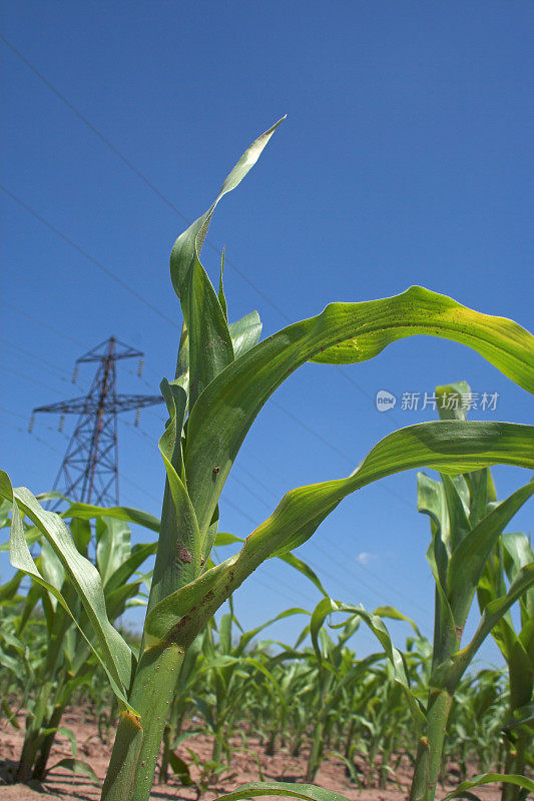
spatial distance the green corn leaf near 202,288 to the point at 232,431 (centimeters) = 10.6
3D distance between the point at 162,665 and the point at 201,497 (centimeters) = 11.3
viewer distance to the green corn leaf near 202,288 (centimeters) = 53.0
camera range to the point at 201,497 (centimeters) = 51.2
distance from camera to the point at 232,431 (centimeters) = 51.9
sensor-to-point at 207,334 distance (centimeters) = 54.3
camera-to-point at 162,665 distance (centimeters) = 47.6
